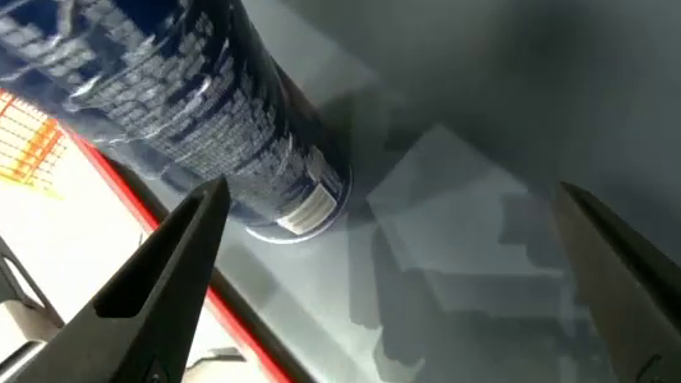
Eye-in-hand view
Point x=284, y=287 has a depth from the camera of 22.9 centimeters.
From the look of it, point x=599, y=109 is 22.1 centimeters from the camera.
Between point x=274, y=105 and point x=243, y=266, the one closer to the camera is point x=274, y=105.
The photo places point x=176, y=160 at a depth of 13.2 centimeters.
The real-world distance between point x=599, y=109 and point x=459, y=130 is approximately 7.6 centimeters.
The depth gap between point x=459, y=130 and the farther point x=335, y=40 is 3.7 centimeters.
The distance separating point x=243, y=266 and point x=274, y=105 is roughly 12.0 centimeters.
